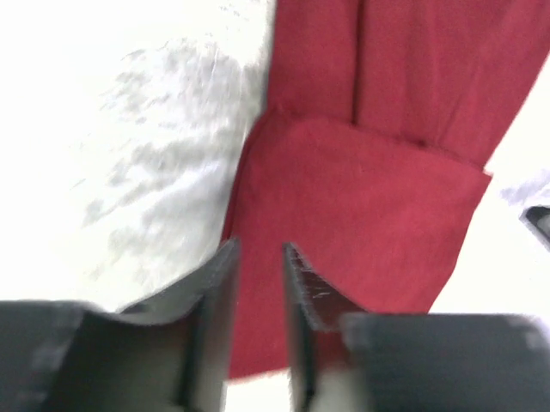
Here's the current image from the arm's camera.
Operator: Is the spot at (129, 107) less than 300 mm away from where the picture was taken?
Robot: yes
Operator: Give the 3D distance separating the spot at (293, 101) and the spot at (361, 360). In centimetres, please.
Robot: ~18.0 cm
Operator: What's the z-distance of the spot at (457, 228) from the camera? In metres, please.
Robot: ~0.326 m
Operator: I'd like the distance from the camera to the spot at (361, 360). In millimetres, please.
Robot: ~32 mm
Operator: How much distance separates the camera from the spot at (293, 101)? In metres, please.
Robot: ~0.195 m
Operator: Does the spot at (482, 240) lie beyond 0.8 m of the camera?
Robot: no
